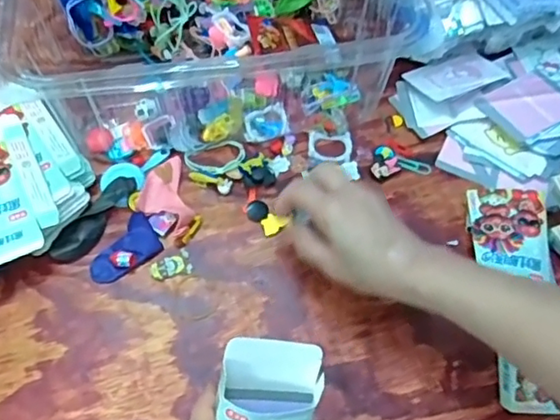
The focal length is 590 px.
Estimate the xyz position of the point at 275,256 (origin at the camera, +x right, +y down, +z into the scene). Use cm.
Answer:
(-0.4, 4.1, 53.0)

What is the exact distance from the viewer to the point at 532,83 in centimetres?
61.6

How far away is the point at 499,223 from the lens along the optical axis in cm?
52.1

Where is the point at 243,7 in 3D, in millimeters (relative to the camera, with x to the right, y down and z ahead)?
(-40, -222, 643)

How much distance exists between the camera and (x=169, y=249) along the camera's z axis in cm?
52.8

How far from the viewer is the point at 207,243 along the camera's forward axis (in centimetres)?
53.5

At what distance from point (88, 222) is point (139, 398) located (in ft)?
0.542

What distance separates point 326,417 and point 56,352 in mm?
225

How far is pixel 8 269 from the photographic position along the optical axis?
0.512 meters

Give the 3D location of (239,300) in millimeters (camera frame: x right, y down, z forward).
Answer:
(-35, 77, 507)

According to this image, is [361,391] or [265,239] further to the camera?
[265,239]

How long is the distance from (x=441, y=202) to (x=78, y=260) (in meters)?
0.338

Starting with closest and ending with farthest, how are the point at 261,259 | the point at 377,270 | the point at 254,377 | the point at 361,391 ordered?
1. the point at 254,377
2. the point at 377,270
3. the point at 361,391
4. the point at 261,259

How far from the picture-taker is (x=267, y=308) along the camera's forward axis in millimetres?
508

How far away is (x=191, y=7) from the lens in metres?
0.594

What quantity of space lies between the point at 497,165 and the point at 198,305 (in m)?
0.314

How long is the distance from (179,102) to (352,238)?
0.753 feet

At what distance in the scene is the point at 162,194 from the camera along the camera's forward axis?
54.6cm

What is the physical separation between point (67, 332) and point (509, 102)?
1.553 feet

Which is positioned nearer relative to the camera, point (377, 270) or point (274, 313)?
point (377, 270)

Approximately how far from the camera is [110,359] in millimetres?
480

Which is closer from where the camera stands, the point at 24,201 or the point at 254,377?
the point at 254,377

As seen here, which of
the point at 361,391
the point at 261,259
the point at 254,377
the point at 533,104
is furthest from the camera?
the point at 533,104
